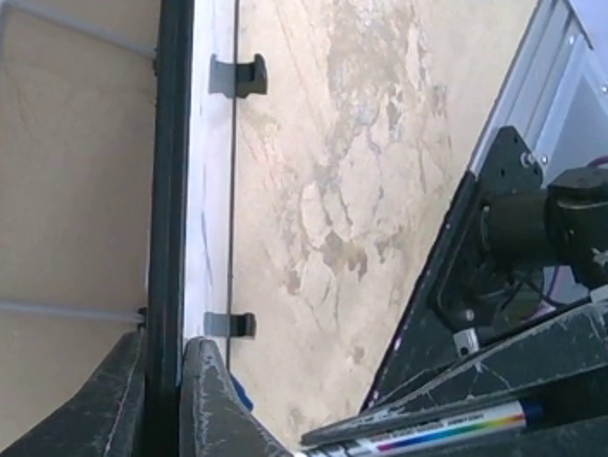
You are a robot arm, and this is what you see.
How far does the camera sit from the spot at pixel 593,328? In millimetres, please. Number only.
267
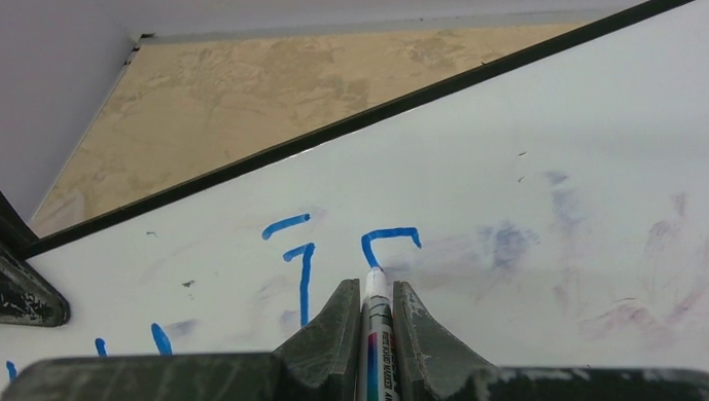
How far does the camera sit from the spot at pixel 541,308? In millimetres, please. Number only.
180
